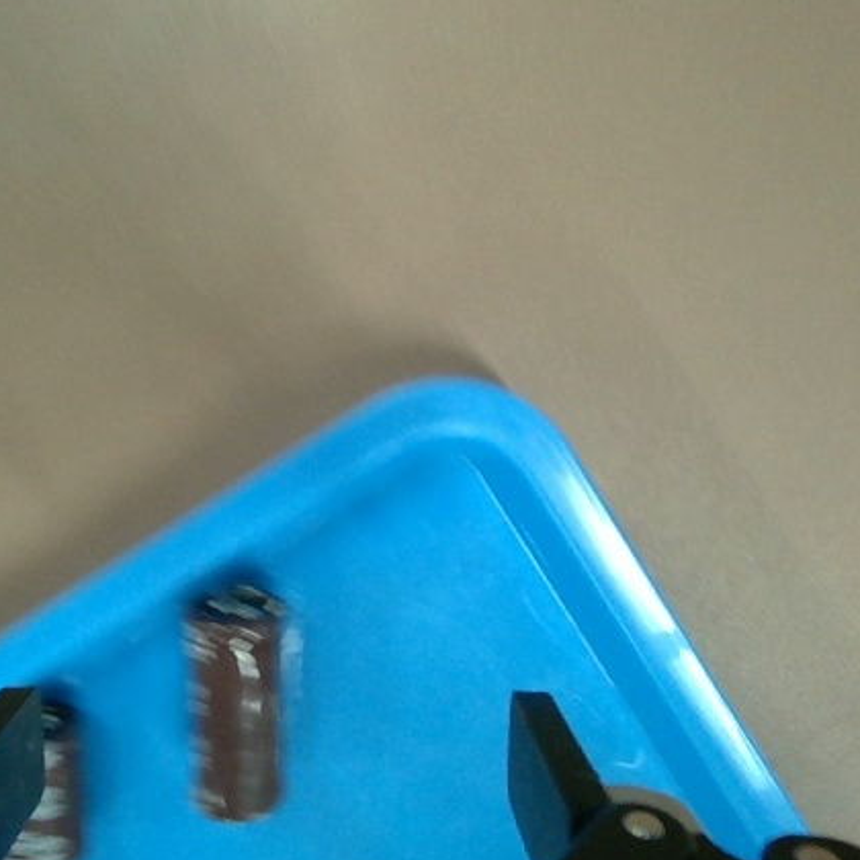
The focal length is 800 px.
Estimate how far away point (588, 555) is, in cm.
20.7
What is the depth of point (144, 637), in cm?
25.2
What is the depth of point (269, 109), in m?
0.225
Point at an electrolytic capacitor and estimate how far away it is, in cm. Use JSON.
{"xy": [240, 701], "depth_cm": 22.4}
